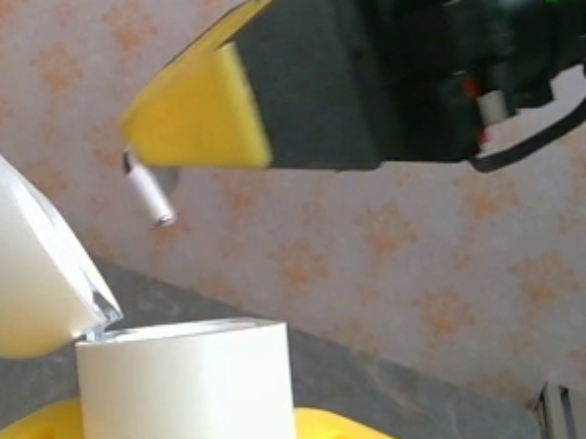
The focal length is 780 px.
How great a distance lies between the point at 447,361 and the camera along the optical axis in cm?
76.0

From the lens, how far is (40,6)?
727 millimetres

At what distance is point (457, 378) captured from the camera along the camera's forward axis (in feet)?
2.508

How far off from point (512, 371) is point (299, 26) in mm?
606

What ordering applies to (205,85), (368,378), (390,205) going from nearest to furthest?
1. (205,85)
2. (368,378)
3. (390,205)

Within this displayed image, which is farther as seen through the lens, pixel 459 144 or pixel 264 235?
pixel 264 235

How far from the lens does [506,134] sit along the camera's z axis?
0.678m

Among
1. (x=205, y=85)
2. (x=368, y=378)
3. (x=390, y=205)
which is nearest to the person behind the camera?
(x=205, y=85)

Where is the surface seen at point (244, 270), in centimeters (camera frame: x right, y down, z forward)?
(-4.9, 5.0, 77.4)

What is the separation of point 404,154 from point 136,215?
1.906ft

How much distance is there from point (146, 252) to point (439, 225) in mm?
292

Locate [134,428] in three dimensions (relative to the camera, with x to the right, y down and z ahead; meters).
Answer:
(-0.014, 0.018, 0.068)

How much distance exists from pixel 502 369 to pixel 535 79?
53.8cm

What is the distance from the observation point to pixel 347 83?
216 millimetres

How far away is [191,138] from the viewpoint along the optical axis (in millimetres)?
209

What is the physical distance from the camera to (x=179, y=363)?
0.068m

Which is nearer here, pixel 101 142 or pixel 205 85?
pixel 205 85

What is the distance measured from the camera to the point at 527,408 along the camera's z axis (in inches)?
29.79

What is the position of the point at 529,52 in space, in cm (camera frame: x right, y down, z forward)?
(7.3, -5.2, 24.7)

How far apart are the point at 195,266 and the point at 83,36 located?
0.838ft

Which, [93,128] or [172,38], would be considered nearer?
[172,38]

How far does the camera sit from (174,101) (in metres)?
0.207

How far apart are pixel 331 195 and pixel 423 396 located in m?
0.192
